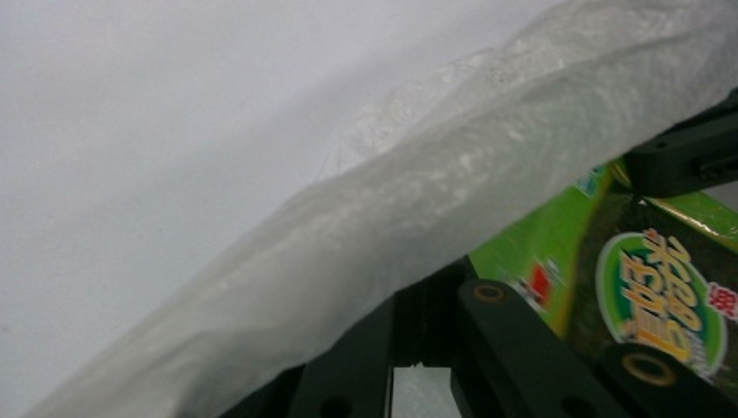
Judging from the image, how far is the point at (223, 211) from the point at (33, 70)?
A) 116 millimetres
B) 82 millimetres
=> B
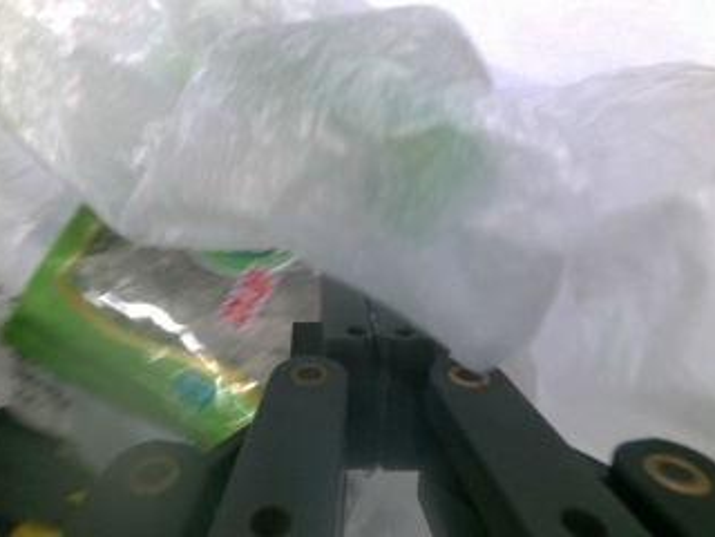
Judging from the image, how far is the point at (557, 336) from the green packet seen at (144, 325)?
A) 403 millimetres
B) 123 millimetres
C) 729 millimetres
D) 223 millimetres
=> B
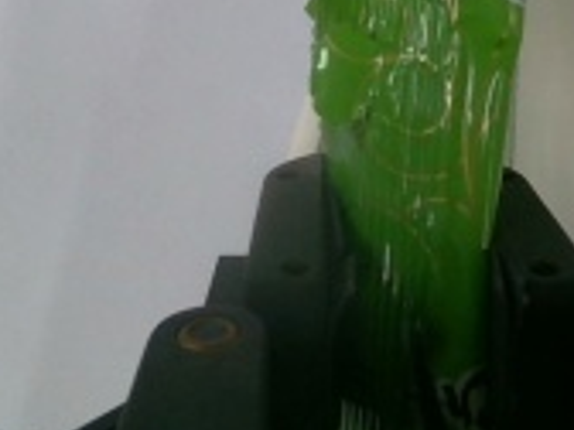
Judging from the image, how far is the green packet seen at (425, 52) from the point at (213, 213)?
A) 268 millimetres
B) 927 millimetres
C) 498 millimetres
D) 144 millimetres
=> D
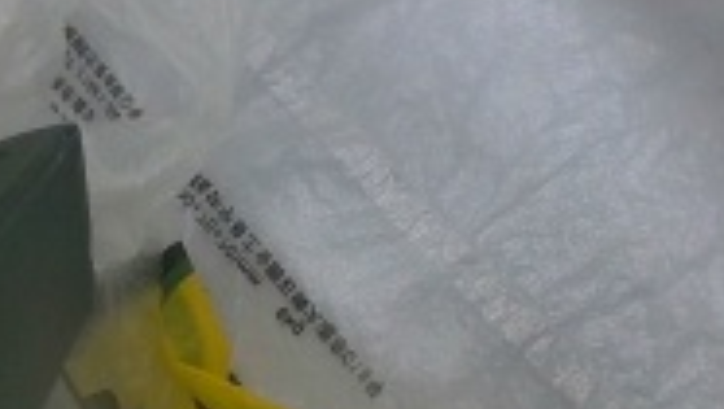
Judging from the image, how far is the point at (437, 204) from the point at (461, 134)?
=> 16 millimetres
